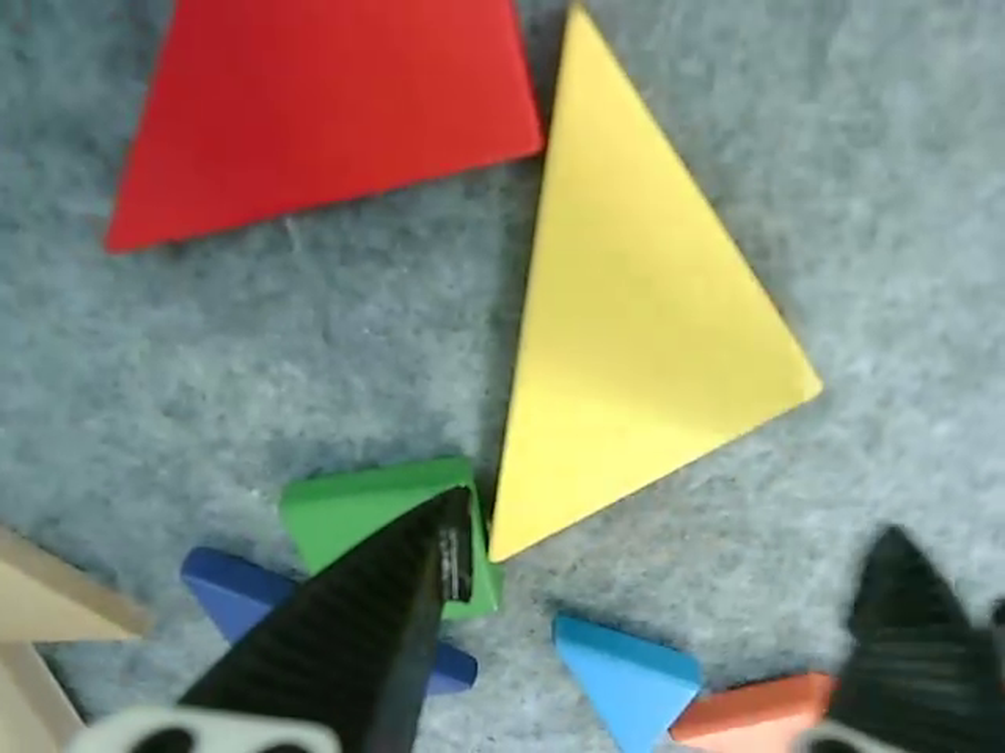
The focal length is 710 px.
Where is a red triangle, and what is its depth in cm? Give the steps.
Position in the image: (330, 110)
Edge pixels: (139, 128), (522, 51)
Apparent size = sqrt((522 - 139)^2 + (128 - 51)^2) = 391 px
Real size ≈ 5.4 cm
Depth = focal length * real size / apparent size = 710 * 5.4 / 391 = 9.8 cm
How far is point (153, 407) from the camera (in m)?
0.133
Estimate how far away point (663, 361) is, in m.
0.114
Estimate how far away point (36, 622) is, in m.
0.151
